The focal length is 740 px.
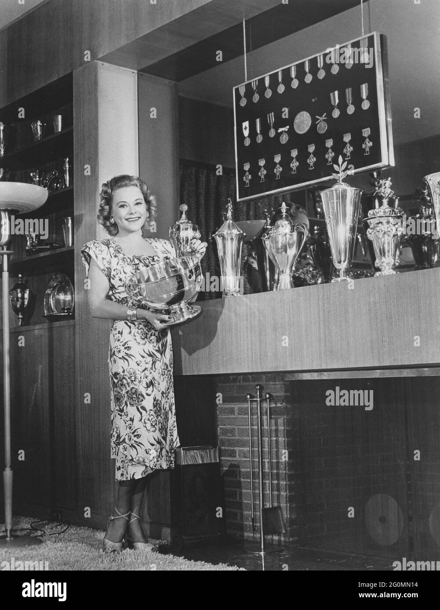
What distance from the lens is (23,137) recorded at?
507 centimetres

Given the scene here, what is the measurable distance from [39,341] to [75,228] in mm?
748

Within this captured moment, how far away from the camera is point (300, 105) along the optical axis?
3.36m

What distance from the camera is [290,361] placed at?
293cm

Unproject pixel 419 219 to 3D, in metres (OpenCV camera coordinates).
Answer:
(0.80, -0.34, 2.93)

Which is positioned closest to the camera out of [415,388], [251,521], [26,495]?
[415,388]

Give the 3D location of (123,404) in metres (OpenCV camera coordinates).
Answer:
(-0.40, 0.41, 3.05)

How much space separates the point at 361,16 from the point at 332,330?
195cm

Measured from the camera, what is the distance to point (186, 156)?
500cm

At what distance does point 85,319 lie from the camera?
3.89 meters

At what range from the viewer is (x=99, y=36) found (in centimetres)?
391

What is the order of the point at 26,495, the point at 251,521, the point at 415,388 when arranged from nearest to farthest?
the point at 415,388 → the point at 251,521 → the point at 26,495

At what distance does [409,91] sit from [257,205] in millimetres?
1221

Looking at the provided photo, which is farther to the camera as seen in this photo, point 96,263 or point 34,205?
point 34,205

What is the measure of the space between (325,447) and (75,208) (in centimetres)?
190

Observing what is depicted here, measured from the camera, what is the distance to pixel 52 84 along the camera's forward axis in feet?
14.1

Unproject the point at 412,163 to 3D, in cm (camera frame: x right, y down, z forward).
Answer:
(102, -75, 388)

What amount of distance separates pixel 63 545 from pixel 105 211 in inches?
60.4

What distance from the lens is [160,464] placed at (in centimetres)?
303

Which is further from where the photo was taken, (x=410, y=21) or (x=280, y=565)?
(x=410, y=21)

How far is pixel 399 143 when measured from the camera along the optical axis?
12.9 ft

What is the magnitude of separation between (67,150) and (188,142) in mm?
858
